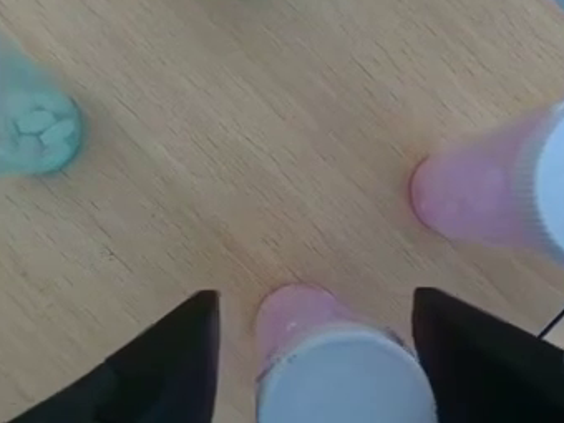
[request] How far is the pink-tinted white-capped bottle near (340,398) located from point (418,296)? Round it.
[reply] about 4 centimetres
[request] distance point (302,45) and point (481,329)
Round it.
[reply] about 8 centimetres
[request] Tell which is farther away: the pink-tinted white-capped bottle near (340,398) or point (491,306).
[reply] point (491,306)
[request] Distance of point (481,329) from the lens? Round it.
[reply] about 9 centimetres
